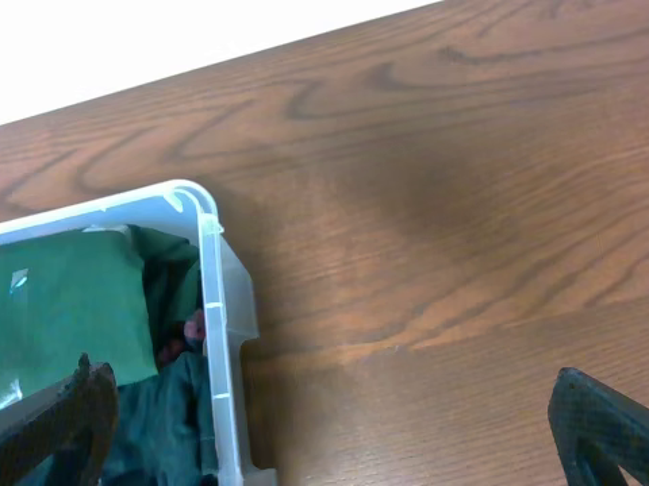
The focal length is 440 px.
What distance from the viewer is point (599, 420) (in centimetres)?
7.7

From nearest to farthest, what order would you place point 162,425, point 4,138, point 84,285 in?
point 162,425, point 84,285, point 4,138

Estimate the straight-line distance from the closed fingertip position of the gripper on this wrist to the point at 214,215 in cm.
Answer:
19.9

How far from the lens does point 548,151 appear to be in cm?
39.6

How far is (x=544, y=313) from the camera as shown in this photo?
350 mm

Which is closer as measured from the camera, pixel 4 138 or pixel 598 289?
pixel 598 289

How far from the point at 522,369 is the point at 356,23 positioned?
1.278 feet

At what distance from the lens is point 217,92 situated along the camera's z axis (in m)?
0.48

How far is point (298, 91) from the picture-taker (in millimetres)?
464

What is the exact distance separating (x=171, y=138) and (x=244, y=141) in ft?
0.27

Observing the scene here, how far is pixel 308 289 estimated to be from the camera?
389 mm

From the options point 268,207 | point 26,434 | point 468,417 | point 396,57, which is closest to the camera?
point 26,434

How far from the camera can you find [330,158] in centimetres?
43.0

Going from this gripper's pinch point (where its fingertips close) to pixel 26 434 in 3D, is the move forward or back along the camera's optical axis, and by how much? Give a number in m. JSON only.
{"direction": "back", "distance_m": 0.026}

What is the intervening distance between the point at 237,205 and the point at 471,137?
234 mm

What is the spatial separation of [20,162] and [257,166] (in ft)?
0.91

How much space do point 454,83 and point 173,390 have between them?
37.7 centimetres

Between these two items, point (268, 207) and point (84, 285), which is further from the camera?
point (268, 207)

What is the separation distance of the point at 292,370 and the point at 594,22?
0.45 metres

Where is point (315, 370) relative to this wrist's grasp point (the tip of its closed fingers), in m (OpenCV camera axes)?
(-0.009, 0.072, 0.270)

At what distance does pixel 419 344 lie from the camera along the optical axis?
35.8cm

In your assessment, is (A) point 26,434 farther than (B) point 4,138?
No

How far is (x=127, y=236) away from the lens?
280mm

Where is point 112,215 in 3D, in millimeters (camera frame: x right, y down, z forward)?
(-140, -18, 293)

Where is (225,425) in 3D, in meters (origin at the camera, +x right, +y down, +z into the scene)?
(-0.052, 0.096, 0.230)

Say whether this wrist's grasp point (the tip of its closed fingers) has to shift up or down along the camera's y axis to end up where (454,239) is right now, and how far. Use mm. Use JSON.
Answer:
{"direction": "up", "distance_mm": 37}

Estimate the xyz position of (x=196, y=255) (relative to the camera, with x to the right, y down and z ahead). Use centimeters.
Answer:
(-9.0, 0.9, 31.3)
